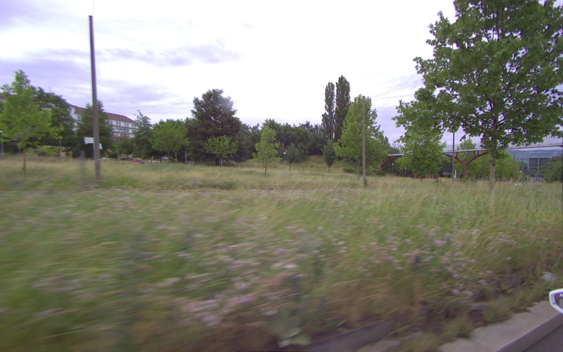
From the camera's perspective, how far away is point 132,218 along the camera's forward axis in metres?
3.25

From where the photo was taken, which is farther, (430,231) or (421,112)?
(421,112)

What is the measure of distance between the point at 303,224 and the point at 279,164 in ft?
204

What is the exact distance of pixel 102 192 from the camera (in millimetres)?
6241

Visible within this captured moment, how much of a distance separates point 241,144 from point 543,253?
53.0 m

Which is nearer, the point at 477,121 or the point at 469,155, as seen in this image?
the point at 477,121

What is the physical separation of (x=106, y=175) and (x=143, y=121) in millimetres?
44905

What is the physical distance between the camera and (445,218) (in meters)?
4.89

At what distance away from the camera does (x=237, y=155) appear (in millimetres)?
57497

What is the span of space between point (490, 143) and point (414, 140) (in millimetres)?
41669

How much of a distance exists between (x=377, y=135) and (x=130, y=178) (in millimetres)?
32960

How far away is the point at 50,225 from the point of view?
355 cm

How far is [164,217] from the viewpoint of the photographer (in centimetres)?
335

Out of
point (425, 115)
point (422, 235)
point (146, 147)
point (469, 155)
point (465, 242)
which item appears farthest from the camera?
point (469, 155)

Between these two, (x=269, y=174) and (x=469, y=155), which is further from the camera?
(x=469, y=155)

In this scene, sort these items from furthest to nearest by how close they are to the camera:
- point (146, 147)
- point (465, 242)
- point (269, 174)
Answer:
point (146, 147), point (269, 174), point (465, 242)

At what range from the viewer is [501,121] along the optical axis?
39.7ft

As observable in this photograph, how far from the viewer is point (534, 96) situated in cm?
988

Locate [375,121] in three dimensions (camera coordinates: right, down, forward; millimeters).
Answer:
(12674, -7571, 39801)

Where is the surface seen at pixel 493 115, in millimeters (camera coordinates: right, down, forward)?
(8699, -2493, 11951)

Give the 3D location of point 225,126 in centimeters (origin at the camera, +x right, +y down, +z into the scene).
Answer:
(-1104, -928, 5438)

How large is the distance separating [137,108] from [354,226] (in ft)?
223

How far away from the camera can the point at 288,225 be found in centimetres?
426
